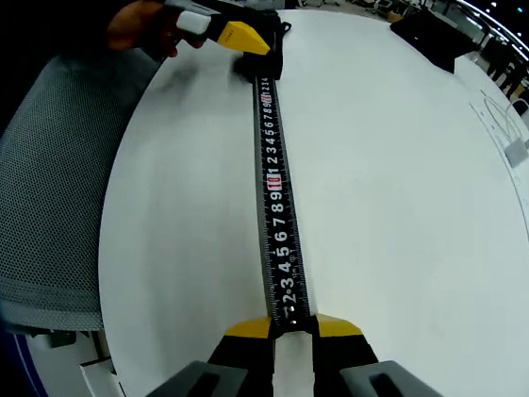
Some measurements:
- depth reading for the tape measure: 12.8 centimeters
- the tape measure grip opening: 2.3 centimeters
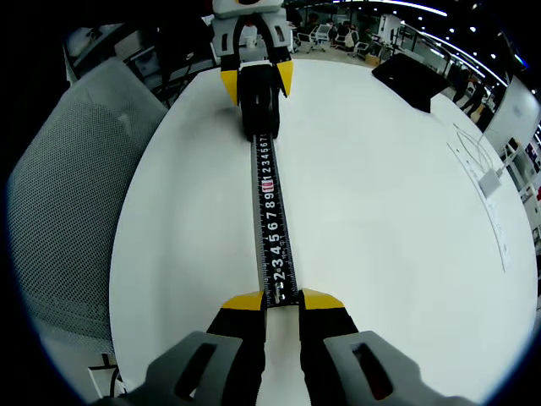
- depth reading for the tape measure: 12.7 centimeters
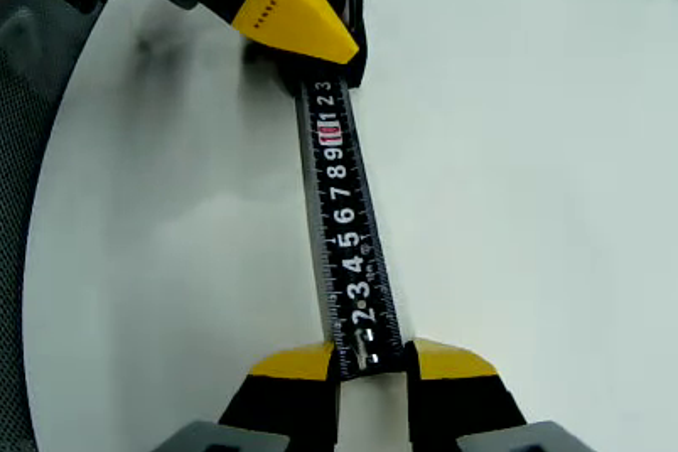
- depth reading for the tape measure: 12.2 centimeters
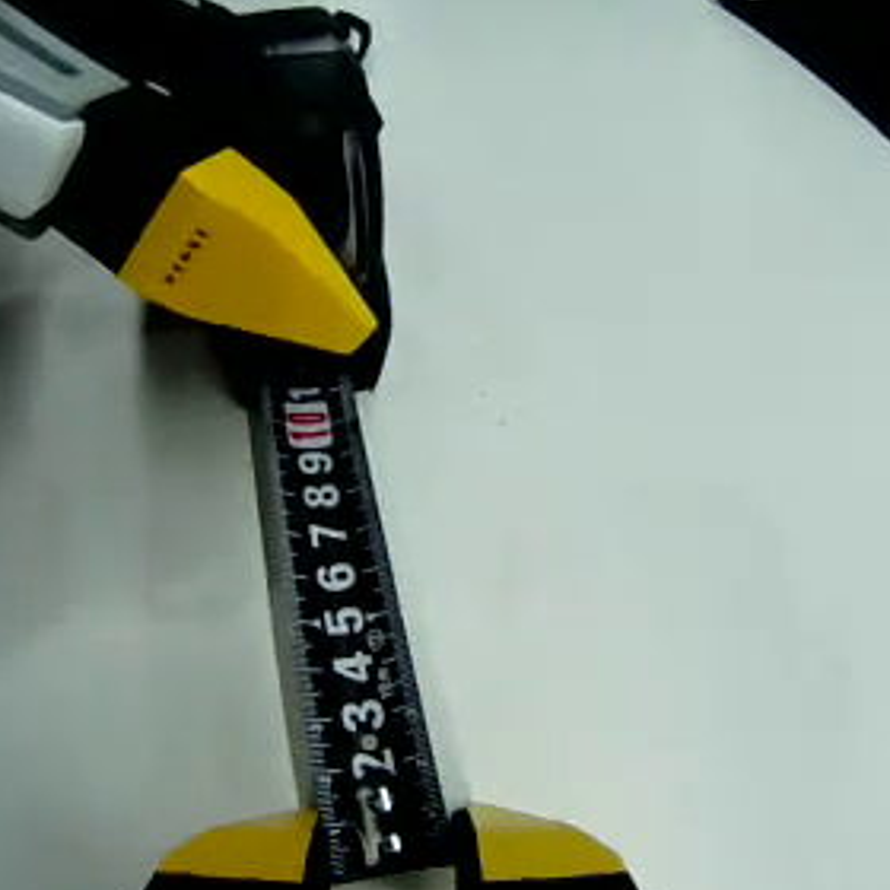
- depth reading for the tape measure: 12.6 centimeters
